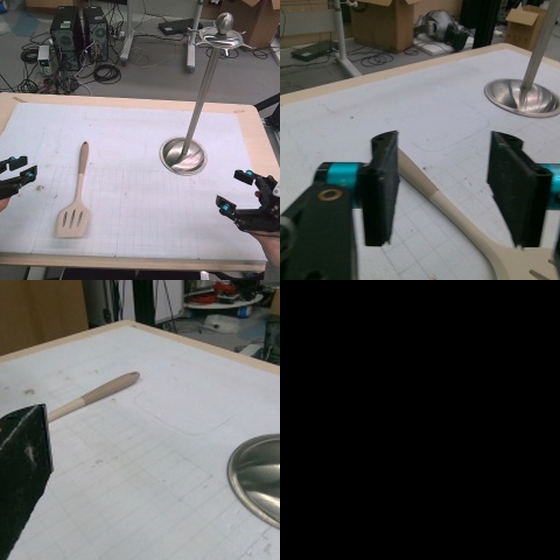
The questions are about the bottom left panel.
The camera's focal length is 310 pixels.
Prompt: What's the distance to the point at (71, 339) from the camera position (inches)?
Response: About 30.0 inches from the camera.

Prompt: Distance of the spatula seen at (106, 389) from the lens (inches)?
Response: Around 19.7 inches.

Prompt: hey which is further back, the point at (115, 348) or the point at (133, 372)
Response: Looks like the point at (115, 348).

